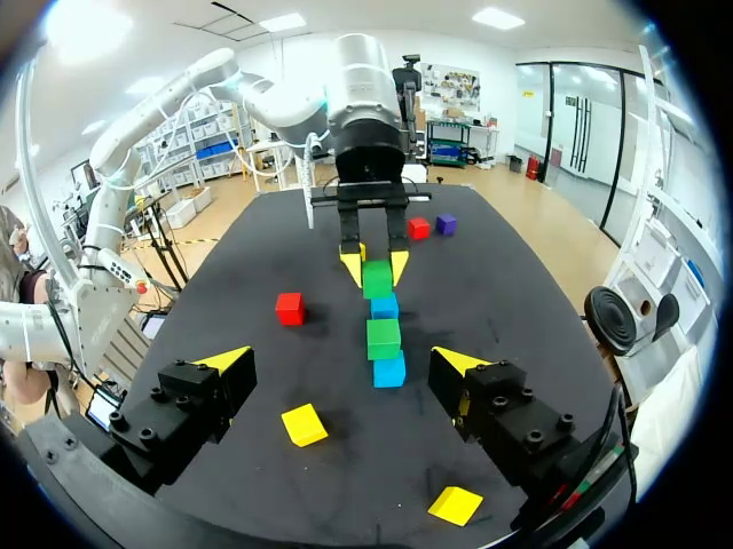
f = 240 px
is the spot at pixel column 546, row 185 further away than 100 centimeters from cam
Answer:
yes
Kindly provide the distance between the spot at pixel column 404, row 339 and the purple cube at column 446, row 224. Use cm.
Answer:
Approximately 26.5 centimeters.
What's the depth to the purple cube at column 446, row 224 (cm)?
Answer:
That's 44.2 centimeters.
